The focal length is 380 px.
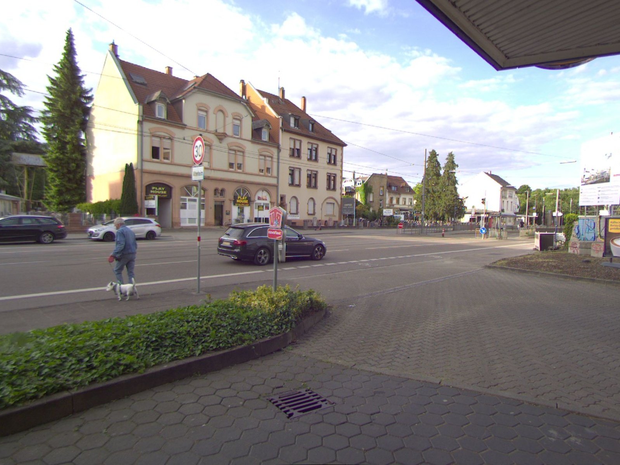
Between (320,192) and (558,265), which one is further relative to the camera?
(320,192)

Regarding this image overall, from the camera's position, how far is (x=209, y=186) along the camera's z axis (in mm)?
38384

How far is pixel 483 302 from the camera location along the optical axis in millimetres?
7548

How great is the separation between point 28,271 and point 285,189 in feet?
119

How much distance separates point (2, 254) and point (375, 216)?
5207cm

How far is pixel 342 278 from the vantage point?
10813 mm

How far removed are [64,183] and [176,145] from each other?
1426cm

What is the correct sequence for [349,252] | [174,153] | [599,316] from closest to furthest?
[599,316] < [349,252] < [174,153]

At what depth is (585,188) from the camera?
59.5ft

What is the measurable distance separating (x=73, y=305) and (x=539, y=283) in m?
10.4

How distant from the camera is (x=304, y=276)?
11.2m

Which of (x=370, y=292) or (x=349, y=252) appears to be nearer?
(x=370, y=292)

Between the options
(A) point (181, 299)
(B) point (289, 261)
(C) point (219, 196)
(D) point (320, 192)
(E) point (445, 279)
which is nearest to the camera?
(A) point (181, 299)

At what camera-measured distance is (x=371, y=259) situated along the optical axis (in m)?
16.1

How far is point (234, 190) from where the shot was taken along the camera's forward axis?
40.9m

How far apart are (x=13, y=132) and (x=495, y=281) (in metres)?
86.3

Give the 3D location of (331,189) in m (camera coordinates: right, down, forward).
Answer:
(3.07, -5.73, 52.42)

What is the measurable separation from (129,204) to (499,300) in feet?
103

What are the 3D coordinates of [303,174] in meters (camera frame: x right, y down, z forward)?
(-0.71, -7.03, 48.33)

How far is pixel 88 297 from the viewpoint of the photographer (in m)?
7.56

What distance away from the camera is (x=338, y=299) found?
26.8 feet

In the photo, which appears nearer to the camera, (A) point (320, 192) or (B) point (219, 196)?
(B) point (219, 196)

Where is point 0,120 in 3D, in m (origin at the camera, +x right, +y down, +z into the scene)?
(-51.32, -17.86, 65.80)
